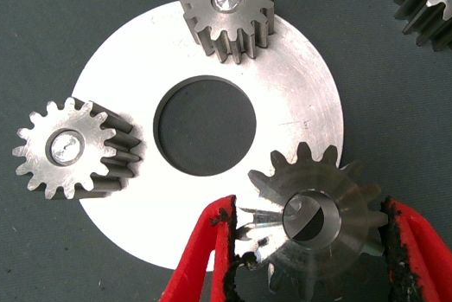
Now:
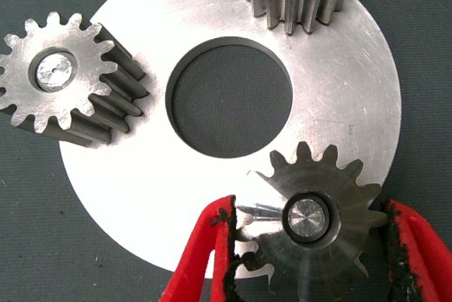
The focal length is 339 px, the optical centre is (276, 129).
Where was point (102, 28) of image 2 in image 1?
[93, 103]
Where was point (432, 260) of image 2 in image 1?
on the gripper
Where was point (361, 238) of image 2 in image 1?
on the gripper
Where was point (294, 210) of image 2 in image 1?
moved
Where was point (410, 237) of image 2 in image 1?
on the gripper
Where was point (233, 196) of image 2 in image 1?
on the gripper
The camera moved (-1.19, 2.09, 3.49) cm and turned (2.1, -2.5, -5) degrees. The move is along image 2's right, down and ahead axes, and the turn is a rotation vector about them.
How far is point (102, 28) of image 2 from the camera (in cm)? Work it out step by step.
In image 1: (93, 103)
Lens distortion: small
Corrected for the turn = (93, 103) rotated by (-2.1, 2.5, 5) degrees = (114, 101)
Shift in y = 101 − 28 = 73 px
Pixels from centre = 101 − 129 = -28 px
Depth = (focal length × move down − pixels from centre × move ahead) ÷ shift = (339 × 2.09 − (-28) × 3.49) ÷ 73 = (708.51 − (-97.72)) ÷ 73 = 806.23 ÷ 73 = 11.0 cm
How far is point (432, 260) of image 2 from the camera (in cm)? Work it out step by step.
In image 1: it moves with the camera, so can't triangulate
Estimated depth ≈ 7.6 cm
